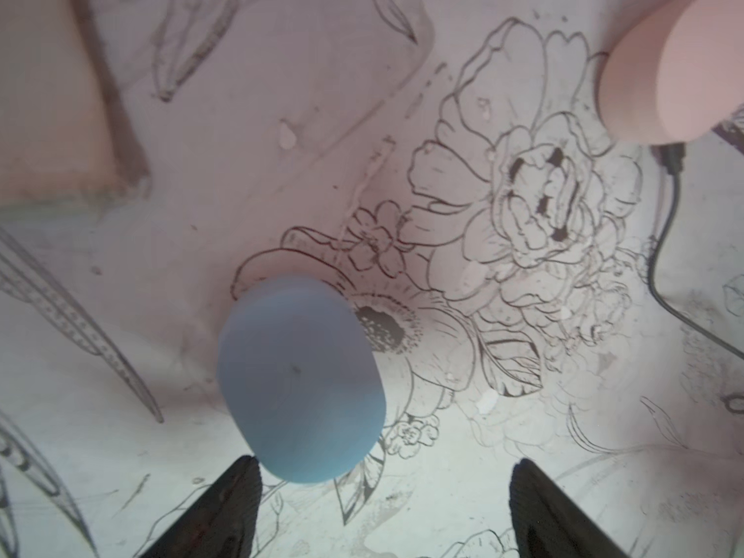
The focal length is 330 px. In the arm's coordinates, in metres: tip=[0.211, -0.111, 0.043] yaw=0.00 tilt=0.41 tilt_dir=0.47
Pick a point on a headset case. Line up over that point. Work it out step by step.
Headset case: at (298, 377)
Going straight down, the gripper lands at: (354, 404)
Gap right in the picture ≈ -0.022 m
Gap up in the picture ≈ 0.030 m
Picture right, in the arm's axes = (cos(yaw), sin(yaw)) = (cos(0.00), sin(0.00)) = (1.000, 0.000)
Picture up, in the arm's axes = (-sin(yaw), cos(yaw)) = (0.000, 1.000)
Move = gap right * picture right + gap up * picture up = -0.022 * (1.000, 0.000) + 0.030 * (0.000, 1.000) = (-0.022, 0.030) m
New position = tip + move = (0.211, -0.111) + (-0.022, 0.030) = (0.189, -0.081) m
Length of the move = sqrt((-0.022)^2 + 0.030^2) = 0.037 m
Already lined up (within 0.02 m)? 0.037 >= 0.02, so no
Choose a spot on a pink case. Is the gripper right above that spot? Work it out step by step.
Pink case: at (687, 72)
Going straight down, the gripper lands at: (354, 404)
Gap right in the picture ≈ 0.107 m
Gap up in the picture ≈ 0.108 m
Picture right, in the arm's axes = (cos(yaw), sin(yaw)) = (cos(0.00), sin(0.00)) = (1.000, 0.000)
Picture up, in the arm's axes = (-sin(yaw), cos(yaw)) = (0.000, 1.000)
Move = gap right * picture right + gap up * picture up = 0.107 * (1.000, 0.000) + 0.108 * (0.000, 1.000) = (0.107, 0.108) m
New position = tip + move = (0.211, -0.111) + (0.107, 0.108) = (0.318, -0.003) m
Length of the move = sqrt(0.107^2 + 0.108^2) = 0.152 m
Lined up (within 0.02 m)? 0.152 >= 0.02, so no
